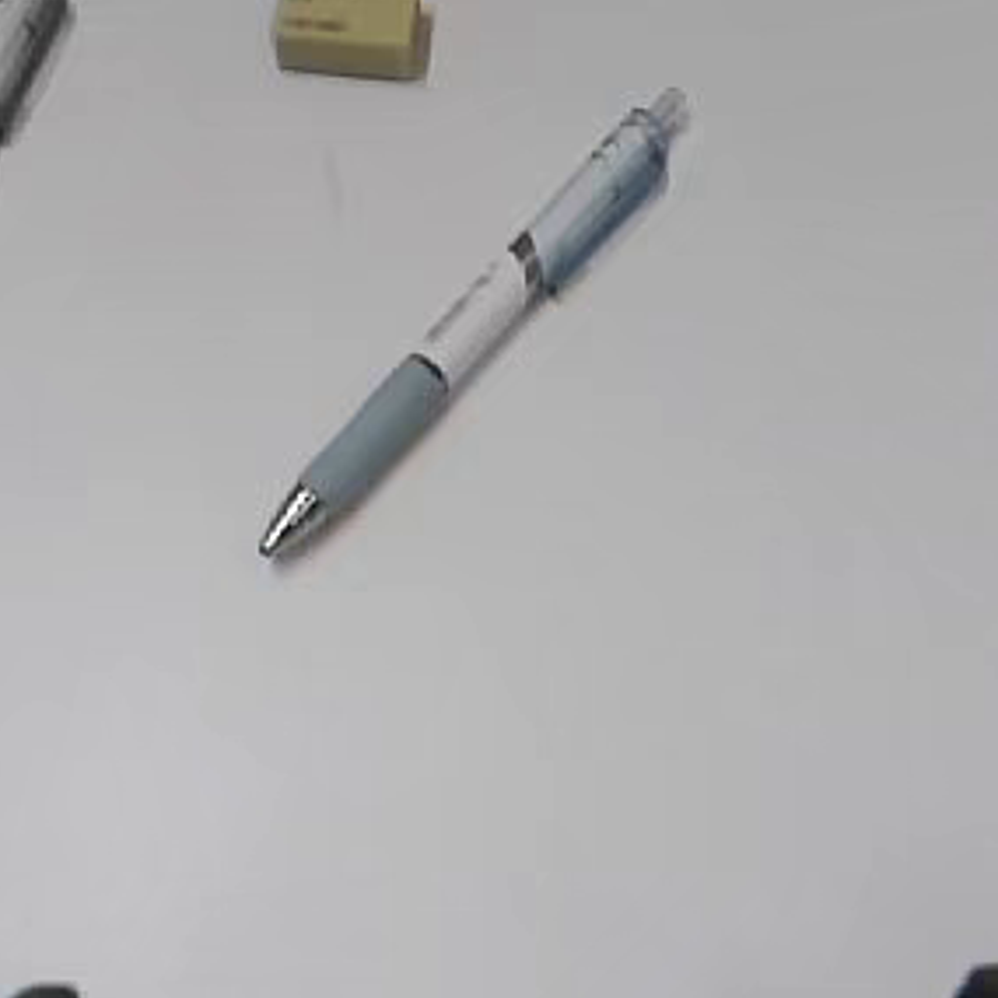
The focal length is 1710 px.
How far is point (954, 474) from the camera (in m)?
0.364
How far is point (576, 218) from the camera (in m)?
0.378
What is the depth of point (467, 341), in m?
0.367
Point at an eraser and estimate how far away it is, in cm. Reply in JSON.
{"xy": [344, 26], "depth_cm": 39.2}
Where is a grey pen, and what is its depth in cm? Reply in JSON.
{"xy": [625, 169], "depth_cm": 38.3}
